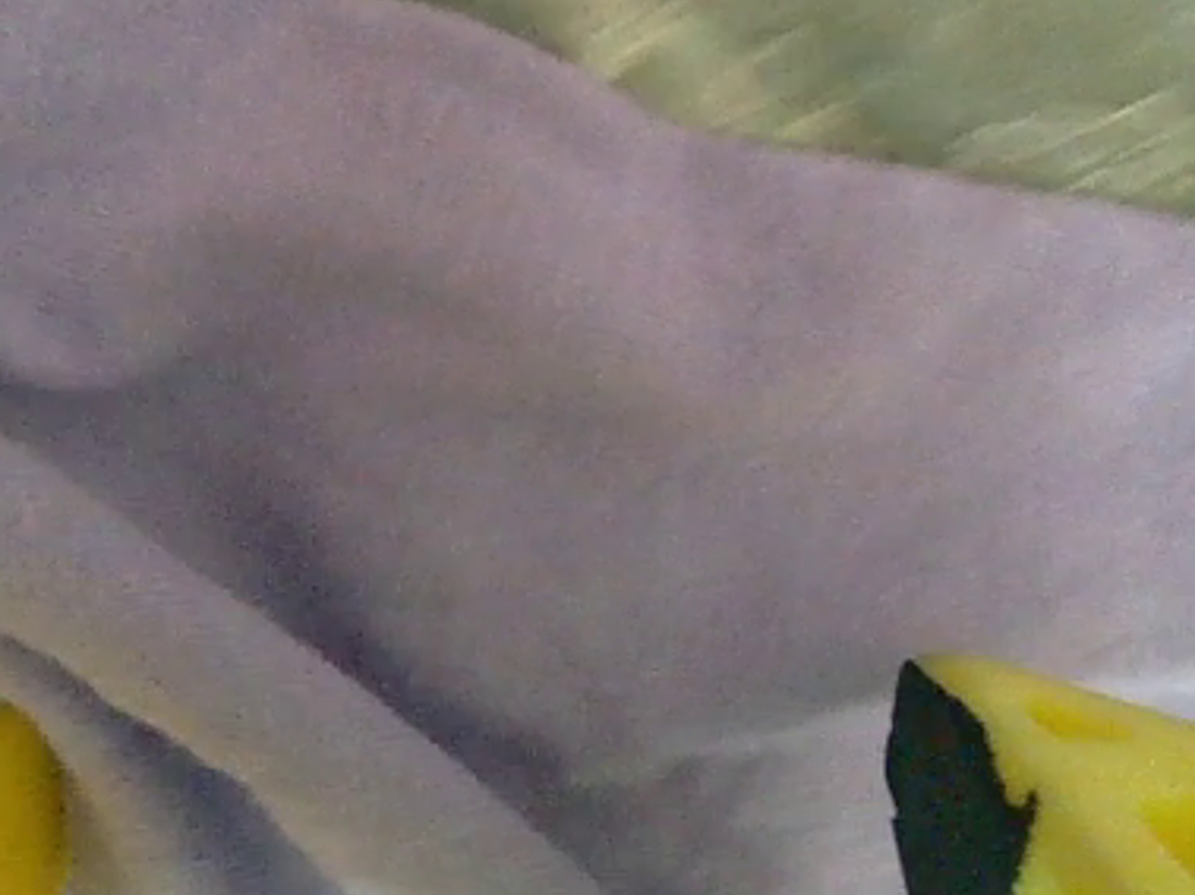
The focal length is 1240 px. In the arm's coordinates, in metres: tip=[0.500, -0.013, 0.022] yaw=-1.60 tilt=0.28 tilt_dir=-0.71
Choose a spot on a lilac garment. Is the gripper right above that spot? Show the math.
Lilac garment: at (452, 471)
Where the gripper would land: (464, 687)
Error right in the image ≈ -0.001 m
Error up in the image ≈ 0.019 m
Image right, in the arm's axes = (cos(yaw), sin(yaw)) = (cos(-1.60), sin(-1.60)) = (-0.029, -1.000)
Image up, in the arm's axes = (-sin(yaw), cos(yaw)) = (1.000, -0.029)
Move = error right * image right + error up * image up = -0.001 * (-0.029, -1.000) + 0.019 * (1.000, -0.029) = (0.019, 0.000) m
Goal = tip + move = (0.500, -0.013) + (0.019, 0.000) = (0.519, -0.013) m
Length of the move = sqrt(0.019^2 + 0.000^2) = 0.019 m
Lined up (within 0.02 m)? 0.019 < 0.02, so yes
